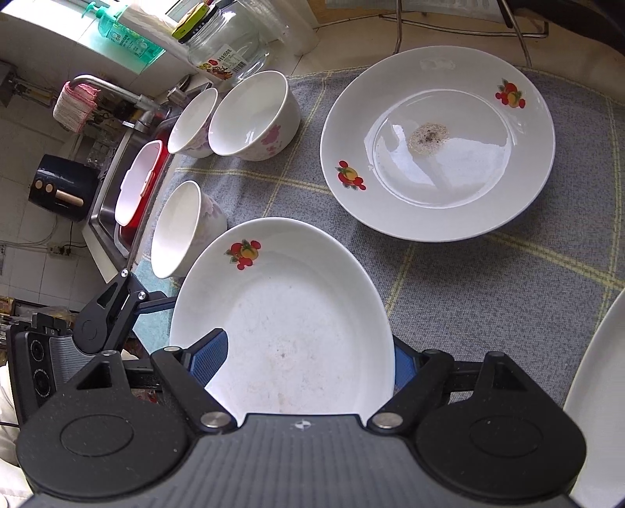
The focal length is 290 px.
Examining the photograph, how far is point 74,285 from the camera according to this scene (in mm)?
1496

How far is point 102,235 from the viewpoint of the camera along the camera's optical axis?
0.708 meters

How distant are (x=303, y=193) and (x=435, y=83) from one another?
161mm

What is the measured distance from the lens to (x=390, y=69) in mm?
207

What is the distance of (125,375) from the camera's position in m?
0.071

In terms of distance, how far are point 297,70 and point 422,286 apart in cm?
32.7

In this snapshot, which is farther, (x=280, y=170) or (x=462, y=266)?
(x=280, y=170)

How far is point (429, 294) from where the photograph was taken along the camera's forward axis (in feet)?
0.603

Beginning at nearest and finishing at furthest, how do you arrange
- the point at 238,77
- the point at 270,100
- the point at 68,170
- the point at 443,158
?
1. the point at 443,158
2. the point at 270,100
3. the point at 238,77
4. the point at 68,170

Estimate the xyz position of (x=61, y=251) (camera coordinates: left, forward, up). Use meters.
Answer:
(1.518, 1.361, 0.110)

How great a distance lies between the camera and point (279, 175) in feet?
0.968

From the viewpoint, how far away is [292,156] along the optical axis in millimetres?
290

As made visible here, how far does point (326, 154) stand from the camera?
22.2cm

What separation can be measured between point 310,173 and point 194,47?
306mm

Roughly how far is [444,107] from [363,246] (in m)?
0.138

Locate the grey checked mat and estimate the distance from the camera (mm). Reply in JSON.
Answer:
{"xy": [469, 305], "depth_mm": 166}

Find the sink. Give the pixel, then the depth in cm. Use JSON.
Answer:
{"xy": [113, 188], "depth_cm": 86.1}

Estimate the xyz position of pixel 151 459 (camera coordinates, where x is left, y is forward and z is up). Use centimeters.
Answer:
(2.9, 4.1, -3.6)

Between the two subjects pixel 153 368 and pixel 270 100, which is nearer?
pixel 153 368
